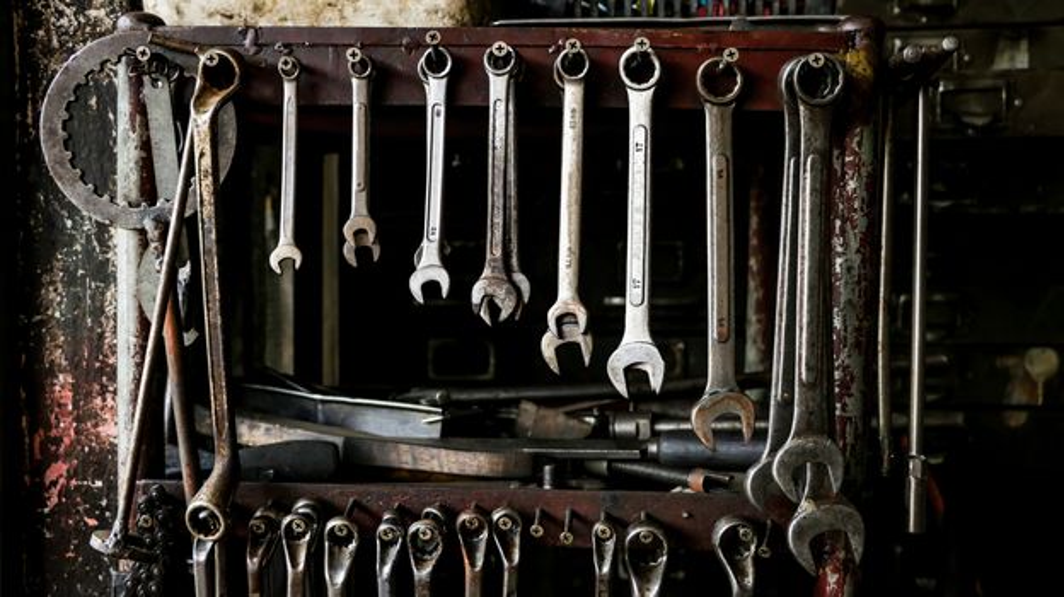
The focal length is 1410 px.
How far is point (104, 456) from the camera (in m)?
1.060
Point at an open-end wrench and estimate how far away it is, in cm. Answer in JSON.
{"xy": [785, 311], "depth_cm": 84.4}
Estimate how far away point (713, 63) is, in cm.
85.1
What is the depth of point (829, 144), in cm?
83.2
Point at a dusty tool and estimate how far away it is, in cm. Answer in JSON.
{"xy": [722, 249], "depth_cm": 84.3}
